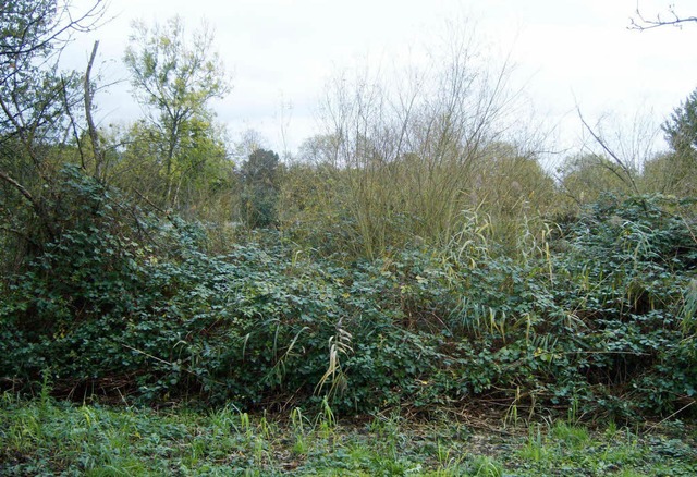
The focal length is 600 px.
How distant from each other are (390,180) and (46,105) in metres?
4.21

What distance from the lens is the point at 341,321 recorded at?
5062mm

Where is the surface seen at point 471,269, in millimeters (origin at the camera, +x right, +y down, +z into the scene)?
(1170, 296, 5707)

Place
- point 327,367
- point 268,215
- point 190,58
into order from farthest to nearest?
point 190,58, point 268,215, point 327,367

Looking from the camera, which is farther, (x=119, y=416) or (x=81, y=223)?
(x=81, y=223)

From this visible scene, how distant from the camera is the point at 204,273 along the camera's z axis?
614cm

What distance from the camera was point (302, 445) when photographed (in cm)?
368

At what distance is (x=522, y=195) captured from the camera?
8.27 metres

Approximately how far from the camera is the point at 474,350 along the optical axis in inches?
203

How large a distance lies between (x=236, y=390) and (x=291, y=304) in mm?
833

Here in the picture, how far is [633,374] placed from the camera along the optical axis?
5.07m

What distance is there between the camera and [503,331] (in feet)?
17.4

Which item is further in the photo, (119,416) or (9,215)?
(9,215)

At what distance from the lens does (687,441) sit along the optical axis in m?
4.12

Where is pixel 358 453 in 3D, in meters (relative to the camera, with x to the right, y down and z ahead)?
(0.06, 1.29, 3.57)

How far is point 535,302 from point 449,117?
344 centimetres

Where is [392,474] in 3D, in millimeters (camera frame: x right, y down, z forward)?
(244, 1306, 3309)

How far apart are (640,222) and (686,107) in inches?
143

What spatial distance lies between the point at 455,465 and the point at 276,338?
1.98 metres

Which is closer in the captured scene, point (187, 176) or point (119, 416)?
point (119, 416)

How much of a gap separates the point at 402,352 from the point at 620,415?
172 cm

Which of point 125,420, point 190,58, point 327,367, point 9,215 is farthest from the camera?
point 190,58

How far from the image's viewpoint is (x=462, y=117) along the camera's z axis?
26.3ft
